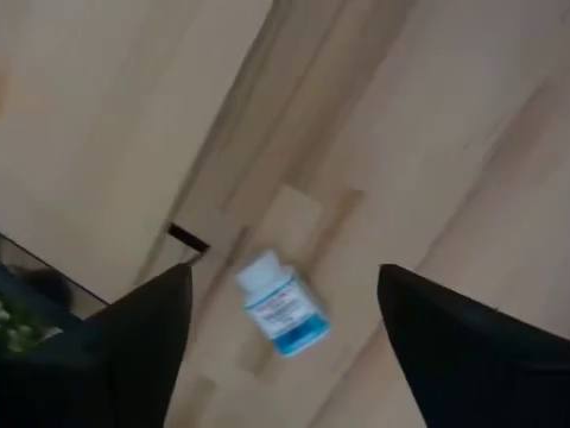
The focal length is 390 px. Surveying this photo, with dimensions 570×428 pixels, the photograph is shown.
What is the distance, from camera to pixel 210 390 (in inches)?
14.72

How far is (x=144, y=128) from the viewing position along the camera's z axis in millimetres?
191

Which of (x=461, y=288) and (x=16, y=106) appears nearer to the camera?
(x=16, y=106)

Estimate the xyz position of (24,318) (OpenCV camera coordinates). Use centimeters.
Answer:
(-17.4, 6.9, 24.2)

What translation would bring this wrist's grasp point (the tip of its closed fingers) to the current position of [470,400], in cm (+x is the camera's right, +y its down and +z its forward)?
(3.2, 1.4, -3.8)

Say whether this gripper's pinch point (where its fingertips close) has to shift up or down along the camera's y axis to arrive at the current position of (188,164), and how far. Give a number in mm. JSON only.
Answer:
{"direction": "up", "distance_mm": 45}

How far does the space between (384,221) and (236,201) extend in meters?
0.13

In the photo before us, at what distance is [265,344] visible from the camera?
359 millimetres

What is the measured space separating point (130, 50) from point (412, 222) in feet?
0.81

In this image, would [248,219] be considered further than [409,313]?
Yes

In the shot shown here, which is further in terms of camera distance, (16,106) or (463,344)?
(16,106)

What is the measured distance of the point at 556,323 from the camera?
32.5cm

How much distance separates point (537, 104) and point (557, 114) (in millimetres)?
17

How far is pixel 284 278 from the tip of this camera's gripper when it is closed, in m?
0.21

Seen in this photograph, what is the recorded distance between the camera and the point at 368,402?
13.97 inches

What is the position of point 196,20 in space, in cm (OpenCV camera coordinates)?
(-4.2, -9.2, 18.1)

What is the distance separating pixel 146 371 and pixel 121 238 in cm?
14.7

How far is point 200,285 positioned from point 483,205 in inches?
9.98

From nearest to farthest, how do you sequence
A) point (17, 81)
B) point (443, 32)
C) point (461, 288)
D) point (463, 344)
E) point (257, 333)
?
point (463, 344) < point (17, 81) < point (443, 32) < point (461, 288) < point (257, 333)

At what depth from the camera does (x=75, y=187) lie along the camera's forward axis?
0.20 metres

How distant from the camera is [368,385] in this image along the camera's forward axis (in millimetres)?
352

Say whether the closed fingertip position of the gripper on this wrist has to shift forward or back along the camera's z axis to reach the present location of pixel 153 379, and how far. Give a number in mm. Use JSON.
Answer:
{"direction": "back", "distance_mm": 36}

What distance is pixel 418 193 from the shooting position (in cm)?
32.3

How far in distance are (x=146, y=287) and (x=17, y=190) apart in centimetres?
17.4

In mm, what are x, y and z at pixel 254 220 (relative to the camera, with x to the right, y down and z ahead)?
(-28, 6, 343)

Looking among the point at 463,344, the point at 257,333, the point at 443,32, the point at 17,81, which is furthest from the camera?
the point at 257,333

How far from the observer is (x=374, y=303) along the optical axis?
34.1cm
